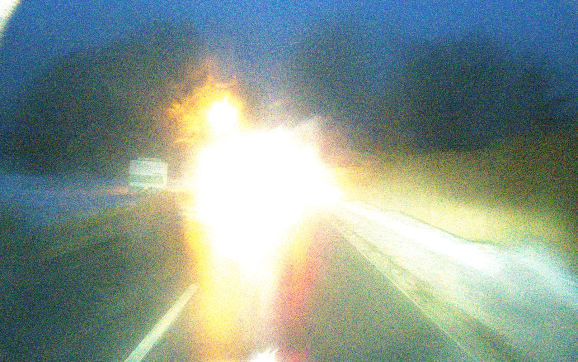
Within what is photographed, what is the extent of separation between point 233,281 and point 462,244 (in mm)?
5134

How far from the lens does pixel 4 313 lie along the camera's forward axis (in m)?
5.74

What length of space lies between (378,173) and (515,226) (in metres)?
14.0

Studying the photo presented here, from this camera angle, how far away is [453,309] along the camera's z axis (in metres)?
5.80

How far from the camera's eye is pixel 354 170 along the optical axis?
31.9m

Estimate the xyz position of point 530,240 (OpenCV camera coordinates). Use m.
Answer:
(4.23, 0.99, 8.77)

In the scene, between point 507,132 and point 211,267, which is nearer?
point 211,267

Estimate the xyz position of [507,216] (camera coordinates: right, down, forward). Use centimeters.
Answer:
(426, 65, 978)

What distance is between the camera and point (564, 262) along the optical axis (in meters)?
7.69

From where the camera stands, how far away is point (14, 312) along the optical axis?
5.81m

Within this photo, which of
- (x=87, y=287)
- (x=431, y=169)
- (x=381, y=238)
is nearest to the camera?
(x=87, y=287)

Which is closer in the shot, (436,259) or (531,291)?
(531,291)

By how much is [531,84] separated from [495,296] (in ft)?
181

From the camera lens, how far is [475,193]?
11.3 meters

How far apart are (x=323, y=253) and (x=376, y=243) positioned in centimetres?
165

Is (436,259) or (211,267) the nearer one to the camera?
(211,267)

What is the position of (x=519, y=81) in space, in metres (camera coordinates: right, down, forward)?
(26.35, -10.81, 57.36)

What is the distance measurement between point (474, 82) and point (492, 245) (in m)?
56.7

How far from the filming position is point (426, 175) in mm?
15379

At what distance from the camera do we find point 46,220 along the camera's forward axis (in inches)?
581

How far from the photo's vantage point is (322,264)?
29.8ft

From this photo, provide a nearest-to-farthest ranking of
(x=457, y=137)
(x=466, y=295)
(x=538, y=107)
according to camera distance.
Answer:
(x=466, y=295) < (x=538, y=107) < (x=457, y=137)

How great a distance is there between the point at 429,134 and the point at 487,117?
877 cm
